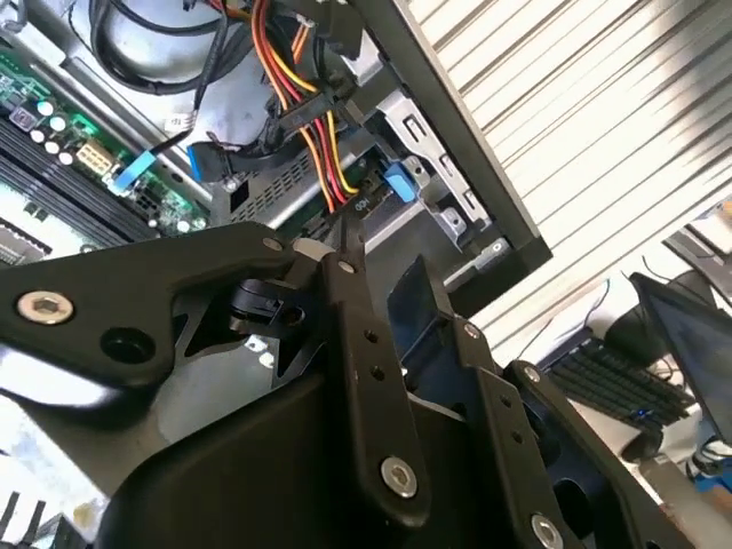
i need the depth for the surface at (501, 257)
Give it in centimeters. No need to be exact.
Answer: about 23 centimeters
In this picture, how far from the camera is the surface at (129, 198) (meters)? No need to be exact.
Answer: about 0.32 meters
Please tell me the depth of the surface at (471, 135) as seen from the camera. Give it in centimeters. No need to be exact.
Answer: about 19 centimeters
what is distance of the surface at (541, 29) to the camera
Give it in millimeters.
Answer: about 344 millimeters
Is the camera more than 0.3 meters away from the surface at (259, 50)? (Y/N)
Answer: N
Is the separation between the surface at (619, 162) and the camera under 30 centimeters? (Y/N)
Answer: N
